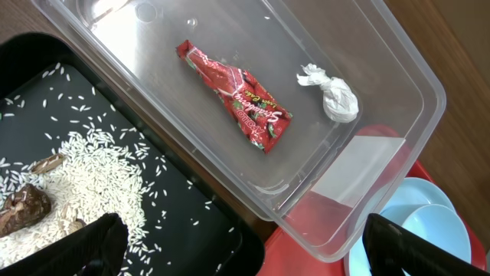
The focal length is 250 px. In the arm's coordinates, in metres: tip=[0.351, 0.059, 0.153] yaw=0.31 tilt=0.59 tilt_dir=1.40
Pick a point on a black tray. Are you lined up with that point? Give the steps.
Black tray: pixel (201, 246)
Where the gripper would land: (196, 182)
Gap right in the picture ≈ 0.007 m
Gap up in the picture ≈ -0.064 m
Picture right, in the arm's axes = (cos(yaw), sin(yaw)) = (cos(0.31), sin(0.31)) = (0.952, 0.305)
Picture up, in the arm's axes = (-sin(yaw), cos(yaw)) = (-0.305, 0.952)
Move = gap right · picture right + gap up · picture up = 0.007 · (0.952, 0.305) + (-0.064) · (-0.305, 0.952) = (0.026, -0.059) m
Target = tip + move = (0.351, 0.059) + (0.026, -0.059) = (0.377, 0.000) m
Length of the move = √(0.026² + (-0.059)²) = 0.064 m
Lined up (within 0.02 m)? 0.064 ≥ 0.02, so no
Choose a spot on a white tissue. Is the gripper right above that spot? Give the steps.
White tissue: pixel (341, 107)
Where the gripper would land: (196, 182)
Gap right in the picture ≈ 0.149 m
Gap up in the picture ≈ 0.079 m
Picture right, in the arm's axes = (cos(yaw), sin(yaw)) = (cos(0.31), sin(0.31)) = (0.952, 0.305)
Picture up, in the arm's axes = (-sin(yaw), cos(yaw)) = (-0.305, 0.952)
Move = gap right · picture right + gap up · picture up = 0.149 · (0.952, 0.305) + 0.079 · (-0.305, 0.952) = (0.118, 0.121) m
Target = tip + move = (0.351, 0.059) + (0.118, 0.121) = (0.469, 0.180) m
Length of the move = √(0.118² + 0.121²) = 0.169 m
Lined up (within 0.02 m)? 0.169 ≥ 0.02, so no
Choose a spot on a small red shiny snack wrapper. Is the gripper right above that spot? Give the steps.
Small red shiny snack wrapper: pixel (262, 117)
Where the gripper would land: (196, 182)
Gap right in the picture ≈ 0.065 m
Gap up in the picture ≈ 0.066 m
Picture right, in the arm's axes = (cos(yaw), sin(yaw)) = (cos(0.31), sin(0.31)) = (0.952, 0.305)
Picture up, in the arm's axes = (-sin(yaw), cos(yaw)) = (-0.305, 0.952)
Move = gap right · picture right + gap up · picture up = 0.065 · (0.952, 0.305) + 0.066 · (-0.305, 0.952) = (0.042, 0.083) m
Target = tip + move = (0.351, 0.059) + (0.042, 0.083) = (0.393, 0.142) m
Length of the move = √(0.042² + 0.083²) = 0.093 m
Lined up (within 0.02 m)? 0.093 ≥ 0.02, so no
